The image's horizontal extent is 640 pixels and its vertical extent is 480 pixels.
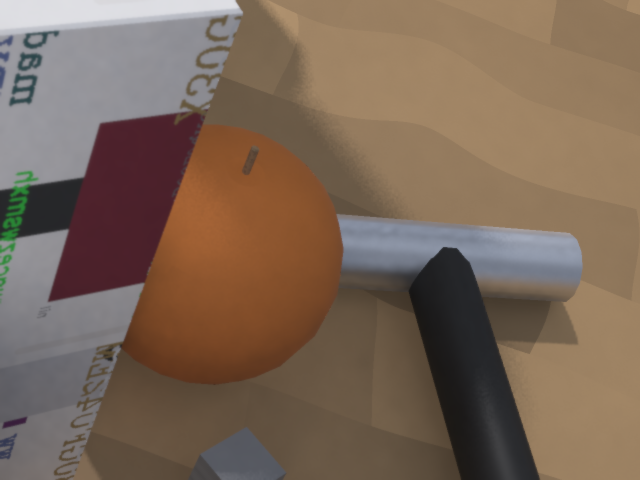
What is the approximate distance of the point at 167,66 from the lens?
0.297 meters

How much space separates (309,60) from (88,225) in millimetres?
284

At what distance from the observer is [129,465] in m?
0.439

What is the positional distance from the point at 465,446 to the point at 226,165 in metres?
0.124

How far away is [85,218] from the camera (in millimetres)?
325

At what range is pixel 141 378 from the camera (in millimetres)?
462

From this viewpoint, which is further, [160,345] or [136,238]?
[160,345]

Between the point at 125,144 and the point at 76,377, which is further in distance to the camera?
the point at 76,377

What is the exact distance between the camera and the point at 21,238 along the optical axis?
1.048ft

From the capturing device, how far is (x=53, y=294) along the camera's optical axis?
1.125 ft

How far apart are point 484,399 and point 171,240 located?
0.407ft

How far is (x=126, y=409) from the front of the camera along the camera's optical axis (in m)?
0.452

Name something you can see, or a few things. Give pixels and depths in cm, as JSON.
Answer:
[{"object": "hammer", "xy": [459, 318], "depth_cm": 49.1}]

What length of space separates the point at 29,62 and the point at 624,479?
0.302 meters

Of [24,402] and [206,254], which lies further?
[206,254]

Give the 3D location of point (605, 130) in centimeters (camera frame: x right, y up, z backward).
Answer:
(12.7, 4.9, -63.2)

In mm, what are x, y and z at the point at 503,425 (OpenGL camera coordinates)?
(60, -61, -464)

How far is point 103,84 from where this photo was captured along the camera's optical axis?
29.2 centimetres
